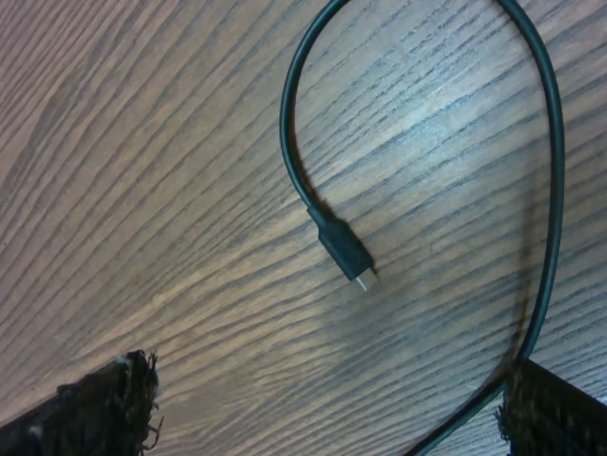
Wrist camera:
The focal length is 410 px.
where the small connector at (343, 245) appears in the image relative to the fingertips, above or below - above
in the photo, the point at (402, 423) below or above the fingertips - below
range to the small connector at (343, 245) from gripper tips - 8.1 cm
